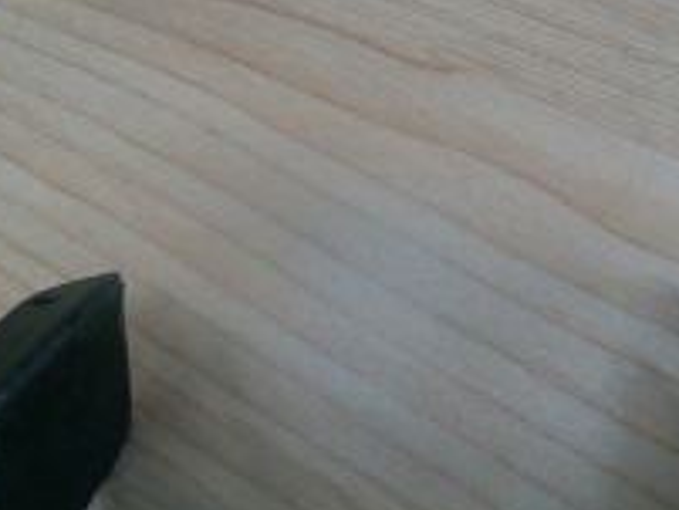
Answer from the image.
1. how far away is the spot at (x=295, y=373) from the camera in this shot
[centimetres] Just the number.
10.5
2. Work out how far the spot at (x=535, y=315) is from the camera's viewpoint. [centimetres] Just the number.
10.9
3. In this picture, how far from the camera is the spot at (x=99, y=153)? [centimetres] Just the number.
12.5
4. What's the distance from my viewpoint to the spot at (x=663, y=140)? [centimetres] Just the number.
12.5
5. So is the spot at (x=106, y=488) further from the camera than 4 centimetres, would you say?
Yes
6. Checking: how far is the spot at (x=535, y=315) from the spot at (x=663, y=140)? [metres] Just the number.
0.042
